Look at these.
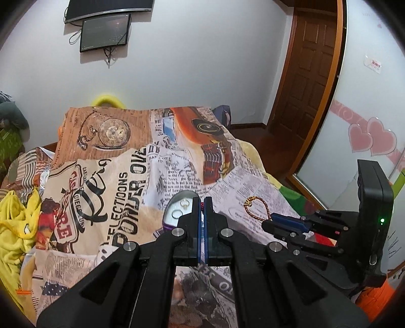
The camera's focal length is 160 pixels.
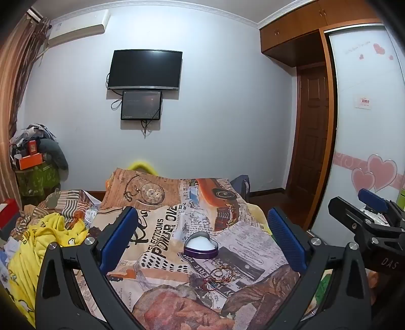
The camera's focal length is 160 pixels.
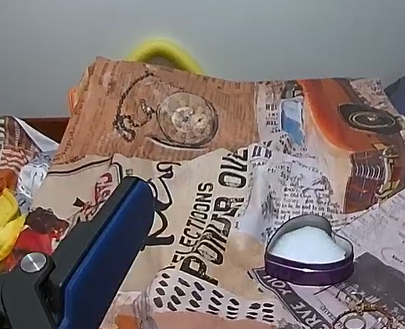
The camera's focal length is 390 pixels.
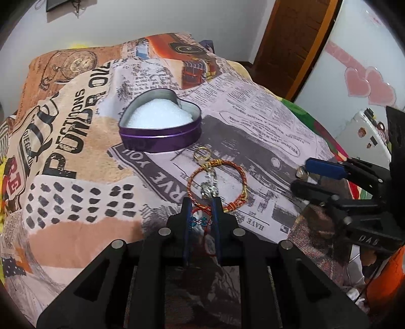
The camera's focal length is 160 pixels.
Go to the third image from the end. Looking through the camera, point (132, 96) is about 128 cm away.
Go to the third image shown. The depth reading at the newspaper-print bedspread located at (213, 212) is 54 cm.
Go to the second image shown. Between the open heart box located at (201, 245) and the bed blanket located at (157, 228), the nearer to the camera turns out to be the open heart box.
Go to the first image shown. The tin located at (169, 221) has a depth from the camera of 27 cm.
